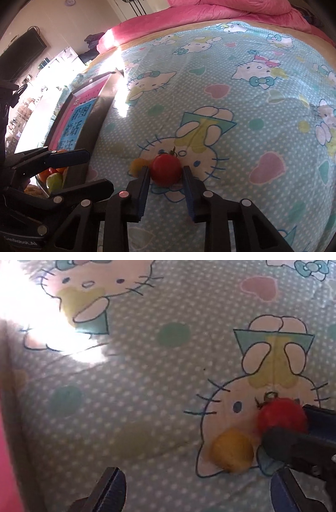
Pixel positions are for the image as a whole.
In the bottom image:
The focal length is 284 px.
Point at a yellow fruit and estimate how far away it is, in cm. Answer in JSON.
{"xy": [231, 450], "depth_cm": 14.9}
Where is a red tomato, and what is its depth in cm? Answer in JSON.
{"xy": [279, 416], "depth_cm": 15.7}
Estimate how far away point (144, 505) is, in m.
0.141
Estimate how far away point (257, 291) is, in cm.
21.6
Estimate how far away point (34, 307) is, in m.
0.176
